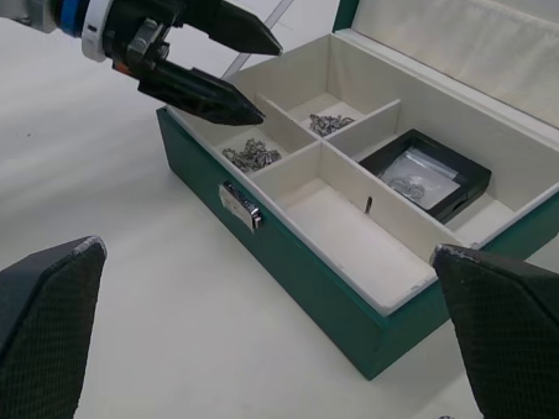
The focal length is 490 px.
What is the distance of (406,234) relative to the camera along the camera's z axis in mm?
320

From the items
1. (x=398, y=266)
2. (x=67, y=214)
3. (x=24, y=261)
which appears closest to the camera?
(x=24, y=261)

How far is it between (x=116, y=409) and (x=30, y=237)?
0.154 meters

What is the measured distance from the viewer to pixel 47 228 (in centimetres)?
34.5

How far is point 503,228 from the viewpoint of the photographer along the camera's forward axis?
10.32 inches

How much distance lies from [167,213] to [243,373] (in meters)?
0.139

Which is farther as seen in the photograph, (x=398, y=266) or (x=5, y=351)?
(x=398, y=266)

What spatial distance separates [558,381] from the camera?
0.229 ft

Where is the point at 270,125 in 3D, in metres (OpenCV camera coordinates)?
(-0.008, -0.068, 0.397)

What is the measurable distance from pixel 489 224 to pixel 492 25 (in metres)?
0.132

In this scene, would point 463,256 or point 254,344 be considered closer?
point 463,256

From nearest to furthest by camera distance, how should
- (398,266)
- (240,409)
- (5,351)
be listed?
(5,351)
(240,409)
(398,266)

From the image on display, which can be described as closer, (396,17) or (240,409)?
(240,409)

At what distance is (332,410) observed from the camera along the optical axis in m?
0.255

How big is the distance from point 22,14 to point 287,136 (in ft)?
0.658

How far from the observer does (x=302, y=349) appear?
27.9cm

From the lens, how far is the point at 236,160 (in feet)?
1.274

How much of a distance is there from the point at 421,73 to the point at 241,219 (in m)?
0.180

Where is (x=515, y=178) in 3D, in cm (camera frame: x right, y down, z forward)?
(15.5, -2.0, 33.5)

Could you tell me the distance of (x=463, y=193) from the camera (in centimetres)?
33.5

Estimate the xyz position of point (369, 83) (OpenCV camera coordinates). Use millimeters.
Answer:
(72, -102, 403)

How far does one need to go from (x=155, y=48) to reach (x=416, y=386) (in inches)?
9.31

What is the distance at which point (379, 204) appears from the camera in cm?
33.0
